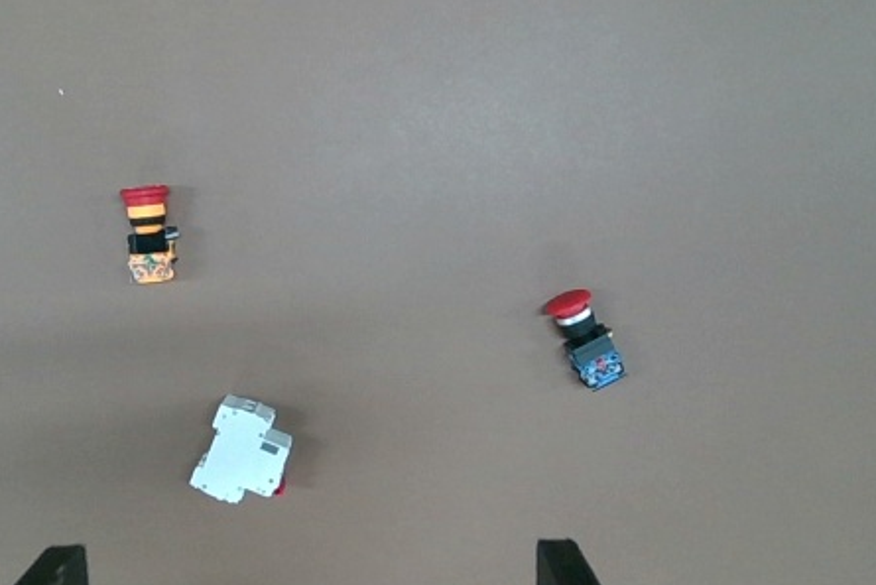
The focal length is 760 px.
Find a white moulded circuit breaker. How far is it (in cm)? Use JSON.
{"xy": [247, 457], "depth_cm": 61.9}
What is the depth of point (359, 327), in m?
0.64
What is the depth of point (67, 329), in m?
0.64
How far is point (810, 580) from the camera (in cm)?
66.5
